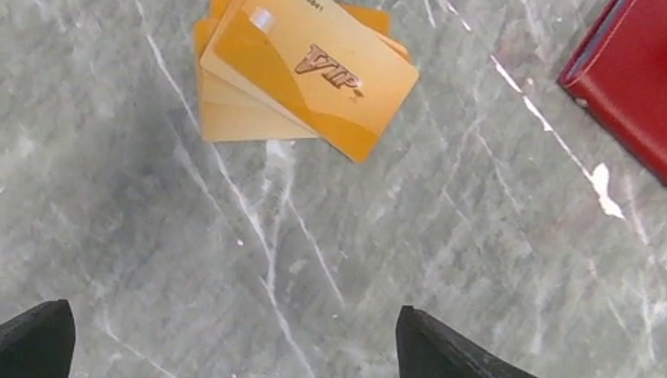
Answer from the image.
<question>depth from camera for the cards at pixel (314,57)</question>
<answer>29.9 centimetres</answer>
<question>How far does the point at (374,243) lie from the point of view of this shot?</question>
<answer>31.2 centimetres</answer>
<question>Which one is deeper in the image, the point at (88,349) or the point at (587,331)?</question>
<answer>The point at (587,331)</answer>
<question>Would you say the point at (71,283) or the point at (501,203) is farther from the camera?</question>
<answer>The point at (501,203)</answer>
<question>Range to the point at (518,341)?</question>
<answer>33.8 centimetres</answer>
